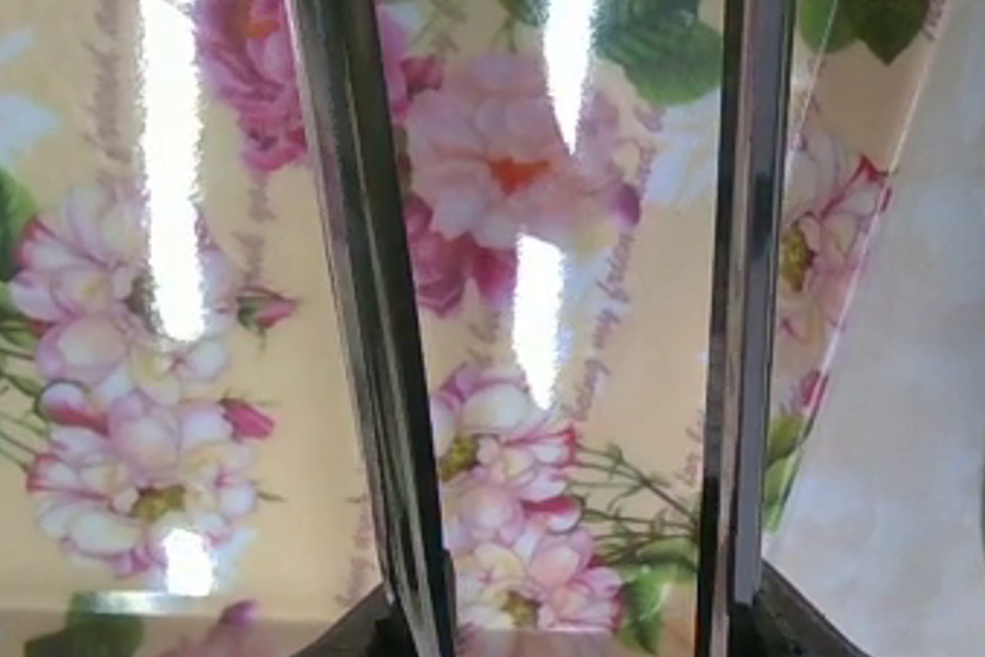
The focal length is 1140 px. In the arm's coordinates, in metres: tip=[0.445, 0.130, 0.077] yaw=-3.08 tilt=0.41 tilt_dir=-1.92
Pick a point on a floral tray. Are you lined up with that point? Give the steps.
Floral tray: at (24, 446)
Where the gripper would land: (538, 391)
Offset right in the image ≈ -0.084 m
Offset up in the image ≈ -0.003 m
Image right, in the arm's axes = (cos(yaw), sin(yaw)) = (cos(-3.08), sin(-3.08)) = (-0.998, -0.062)
Image up, in the arm's axes = (-sin(yaw), cos(yaw)) = (0.062, -0.998)
Move = offset right × image right + offset up × image up = -0.084 × (-0.998, -0.062) + (-0.003) × (0.062, -0.998) = (0.084, 0.008) m
New position = tip + move = (0.445, 0.130) + (0.084, 0.008) = (0.529, 0.138) m
Length of the move = √(0.084² + 0.008²) = 0.084 m
Lined up (within 0.02 m)? 0.084 ≥ 0.02, so no
